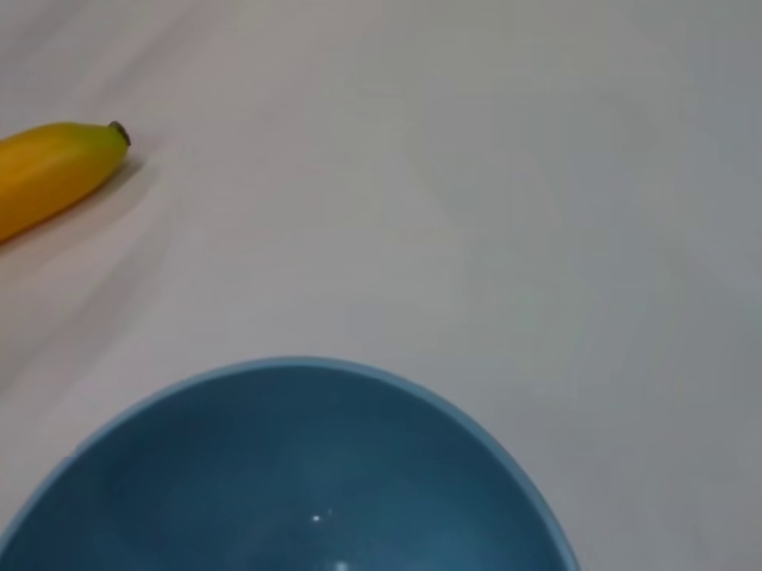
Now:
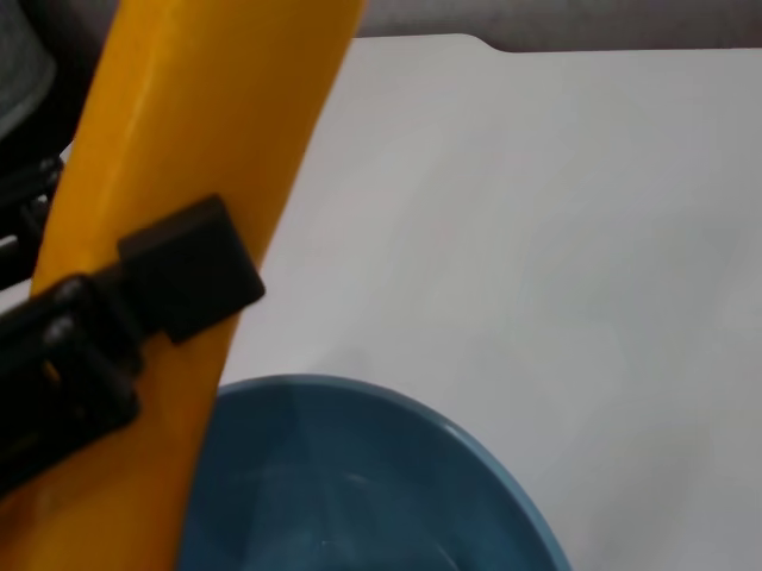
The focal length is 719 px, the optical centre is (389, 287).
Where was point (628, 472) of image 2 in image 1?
[477, 268]
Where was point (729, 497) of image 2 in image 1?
[573, 302]
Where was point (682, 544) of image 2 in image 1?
[517, 340]
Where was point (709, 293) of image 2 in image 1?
[598, 102]
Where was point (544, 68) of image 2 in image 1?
out of view
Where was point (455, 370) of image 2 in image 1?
[316, 146]
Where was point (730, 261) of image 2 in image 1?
[627, 73]
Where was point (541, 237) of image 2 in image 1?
[437, 19]
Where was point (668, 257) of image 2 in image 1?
[566, 60]
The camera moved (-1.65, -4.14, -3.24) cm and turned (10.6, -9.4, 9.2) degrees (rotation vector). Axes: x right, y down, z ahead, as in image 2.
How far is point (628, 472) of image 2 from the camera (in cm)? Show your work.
In image 1: (477, 268)
Lens distortion: small
Corrected for the turn = (477, 268) rotated by (-10.6, 9.4, -9.2) degrees = (608, 379)
Disparity in y = 379 − 472 = -93 px
Pixels from centre = 379 − 287 = 92 px
Depth = (focal length × move down − pixels from centre × move ahead) / disparity = (719 × (-4.14) − 92 × (-3.24)) / (-93) = (-2976.66 − (-298.08)) / (-93) = -2678.58 / (-93) = 28.8 cm
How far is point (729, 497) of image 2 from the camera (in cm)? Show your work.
In image 1: (573, 302)
Lens distortion: small
Corrected for the turn = (573, 302) rotated by (-10.6, 9.4, -9.2) degrees = (721, 399)
Disparity in y = 399 − 497 = -98 px
Pixels from centre = 399 − 287 = 112 px
Depth = (focal length × move down − pixels from centre × move ahead) / disparity = (719 × (-4.14) − 112 × (-3.24)) / (-98) = (-2976.66 − (-362.88)) / (-98) = -2613.78 / (-98) = 26.7 cm
